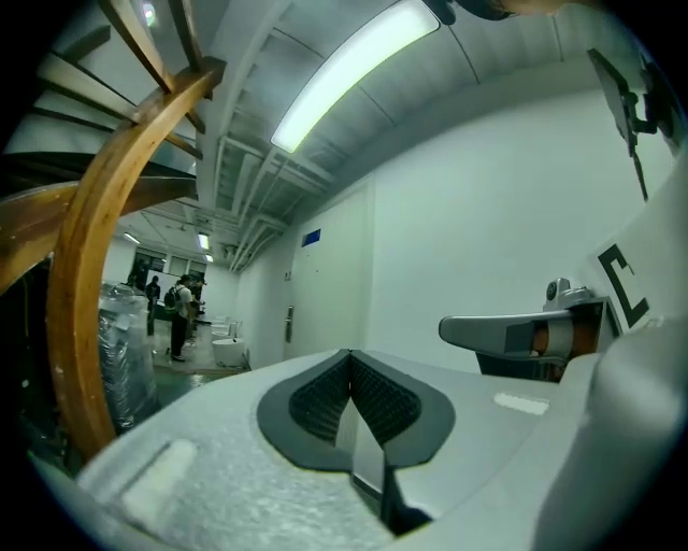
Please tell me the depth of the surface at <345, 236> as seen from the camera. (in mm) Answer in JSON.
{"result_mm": 1099}
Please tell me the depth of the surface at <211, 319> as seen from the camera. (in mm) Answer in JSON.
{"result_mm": 3913}
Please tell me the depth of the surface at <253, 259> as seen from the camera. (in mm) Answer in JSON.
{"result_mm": 3676}
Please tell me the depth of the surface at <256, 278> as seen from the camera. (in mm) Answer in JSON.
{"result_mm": 3011}
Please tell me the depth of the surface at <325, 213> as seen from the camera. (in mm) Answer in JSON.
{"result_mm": 1362}
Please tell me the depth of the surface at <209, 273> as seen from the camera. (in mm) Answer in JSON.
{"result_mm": 3967}
